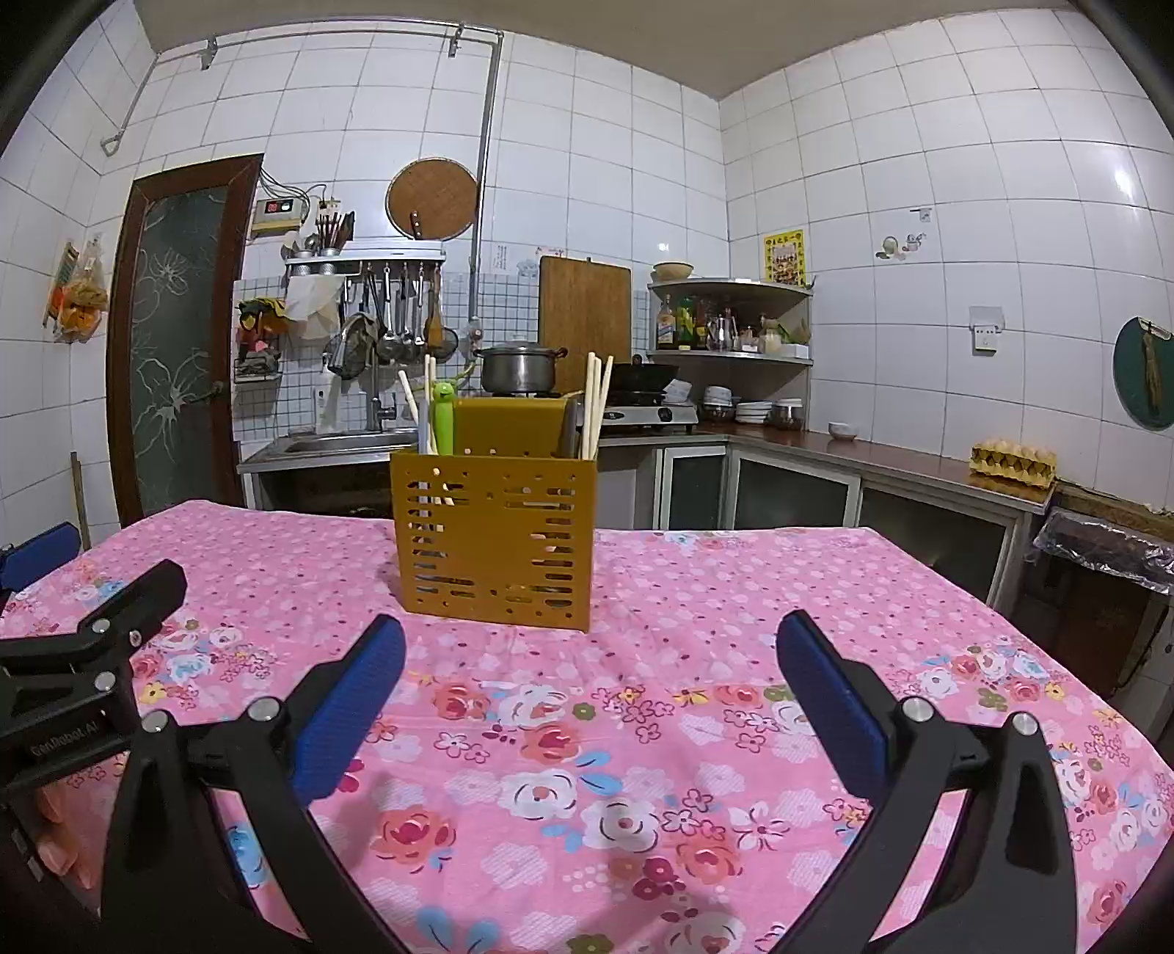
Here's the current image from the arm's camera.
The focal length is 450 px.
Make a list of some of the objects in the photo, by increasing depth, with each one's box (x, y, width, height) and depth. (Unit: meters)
1. yellow utensil holder: [391, 454, 206, 177], 0.319 m
2. metal sink: [282, 428, 135, 26], 1.284 m
3. metal cooking pot: [476, 341, 91, 54], 1.377 m
4. round wooden cutting board: [386, 159, 92, 82], 1.418 m
5. silver gas stove: [578, 403, 121, 31], 1.514 m
6. rectangular wooden cutting board: [539, 256, 93, 139], 1.807 m
7. metal cooking pot: [765, 403, 39, 28], 1.839 m
8. white bowl: [653, 262, 40, 20], 1.878 m

